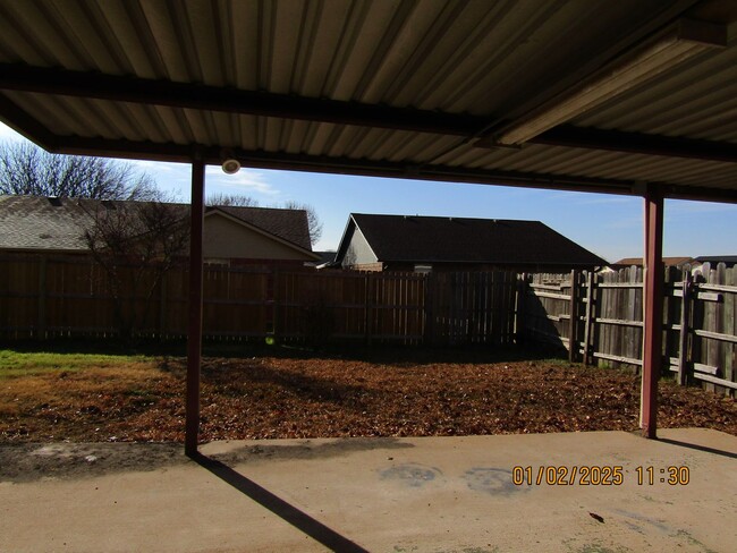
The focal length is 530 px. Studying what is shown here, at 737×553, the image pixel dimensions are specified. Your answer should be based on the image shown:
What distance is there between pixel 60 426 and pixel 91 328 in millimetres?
7593

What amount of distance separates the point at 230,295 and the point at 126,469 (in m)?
8.91

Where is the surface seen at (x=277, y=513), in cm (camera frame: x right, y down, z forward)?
(-65, 169, 374)

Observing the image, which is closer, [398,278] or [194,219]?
[194,219]

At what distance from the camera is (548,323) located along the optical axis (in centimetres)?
1291

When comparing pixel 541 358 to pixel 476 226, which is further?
pixel 476 226

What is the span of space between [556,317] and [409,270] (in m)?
15.7

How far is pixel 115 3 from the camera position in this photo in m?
2.63

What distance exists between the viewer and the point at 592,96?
3139mm

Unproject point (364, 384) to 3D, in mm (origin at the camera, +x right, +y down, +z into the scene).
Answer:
(-63, 1722, 8383)

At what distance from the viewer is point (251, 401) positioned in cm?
705

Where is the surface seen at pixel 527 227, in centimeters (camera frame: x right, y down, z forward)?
(1002, -310, 3316)

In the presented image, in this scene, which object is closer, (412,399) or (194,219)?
(194,219)

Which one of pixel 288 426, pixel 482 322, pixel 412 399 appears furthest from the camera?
pixel 482 322

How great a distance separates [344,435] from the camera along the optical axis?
5.68 metres

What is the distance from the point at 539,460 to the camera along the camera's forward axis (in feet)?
16.2

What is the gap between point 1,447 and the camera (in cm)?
501

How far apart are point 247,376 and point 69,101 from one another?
565cm

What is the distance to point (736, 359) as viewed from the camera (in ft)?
25.1

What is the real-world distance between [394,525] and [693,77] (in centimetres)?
354

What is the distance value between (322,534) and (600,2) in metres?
3.46

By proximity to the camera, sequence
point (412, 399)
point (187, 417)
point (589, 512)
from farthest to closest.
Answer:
point (412, 399) → point (187, 417) → point (589, 512)

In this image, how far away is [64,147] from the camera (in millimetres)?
4762
